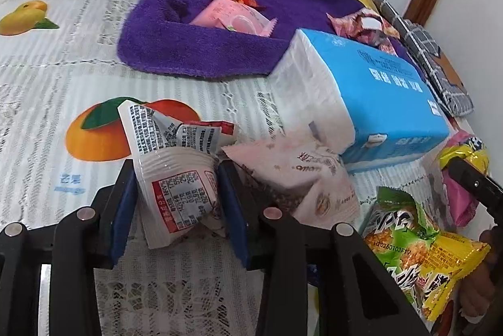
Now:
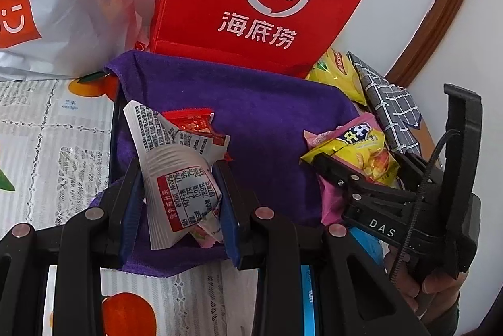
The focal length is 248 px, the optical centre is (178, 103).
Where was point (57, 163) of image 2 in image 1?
[104, 10]
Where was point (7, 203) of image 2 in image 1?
[49, 36]
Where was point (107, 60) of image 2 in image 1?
out of view
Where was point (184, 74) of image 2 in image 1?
out of view
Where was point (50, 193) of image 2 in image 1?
[95, 26]
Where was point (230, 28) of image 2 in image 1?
out of view
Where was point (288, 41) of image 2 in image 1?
out of view
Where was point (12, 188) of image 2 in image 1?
[57, 27]
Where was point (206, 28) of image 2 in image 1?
out of view
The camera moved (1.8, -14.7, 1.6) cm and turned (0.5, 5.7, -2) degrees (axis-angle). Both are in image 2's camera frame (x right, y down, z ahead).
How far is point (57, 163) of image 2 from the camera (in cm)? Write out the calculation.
In image 1: (104, 10)
Lens distortion: too large to triangulate
Estimated depth ≈ 20.2 cm
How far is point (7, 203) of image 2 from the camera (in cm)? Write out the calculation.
In image 1: (49, 36)
Lens distortion: too large to triangulate
Estimated depth ≈ 16.3 cm
